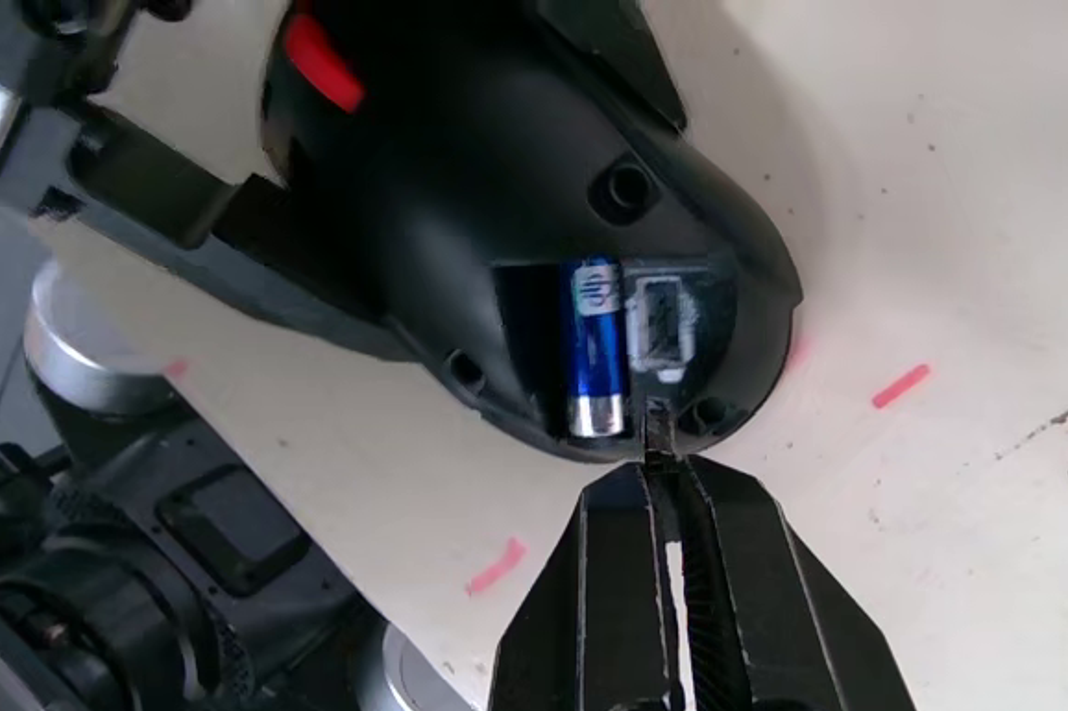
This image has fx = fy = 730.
In reality, the blue battery located at (592,281) is 11 mm wide.
The true length of the blue battery located at (592,281), not its pixel size, is 33 mm.
